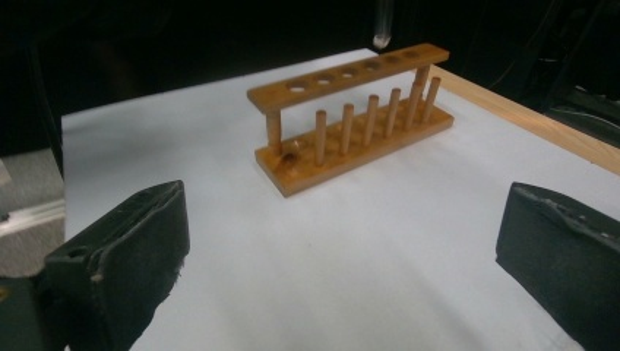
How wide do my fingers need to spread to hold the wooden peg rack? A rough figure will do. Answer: 10cm
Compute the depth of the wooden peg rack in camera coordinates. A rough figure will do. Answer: 33cm
